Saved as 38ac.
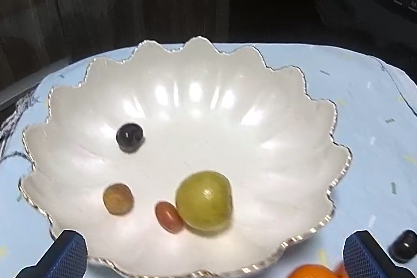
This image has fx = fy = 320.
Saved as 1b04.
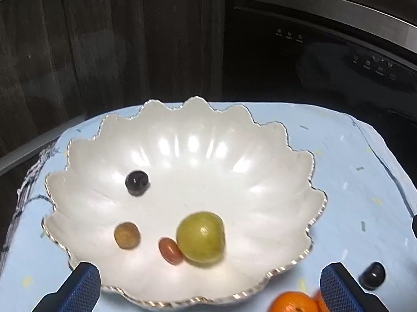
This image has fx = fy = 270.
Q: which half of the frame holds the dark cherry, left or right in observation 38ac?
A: Left.
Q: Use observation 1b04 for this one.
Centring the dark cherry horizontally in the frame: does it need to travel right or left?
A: Right.
